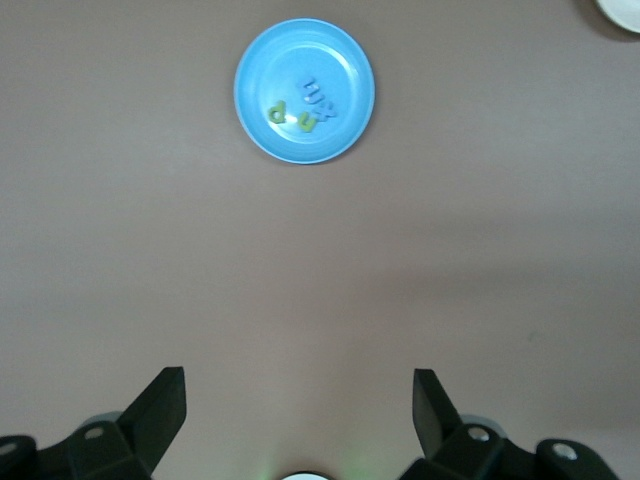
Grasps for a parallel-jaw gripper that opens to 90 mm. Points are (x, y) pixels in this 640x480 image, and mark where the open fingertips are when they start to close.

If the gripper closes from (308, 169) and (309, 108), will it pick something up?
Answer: Yes

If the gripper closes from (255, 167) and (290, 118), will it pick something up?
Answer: No

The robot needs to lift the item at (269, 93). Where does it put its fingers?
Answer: [[272, 158], [303, 107]]

